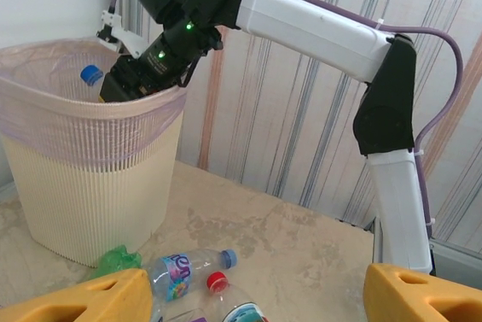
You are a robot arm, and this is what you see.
- To reach the blue-capped bottle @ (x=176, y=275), what x, y, z offset in centimeters should be added to the fingertip position? Axes are the camera's: x forward, y left, z up.
= [39.7, 11.2, -13.9]
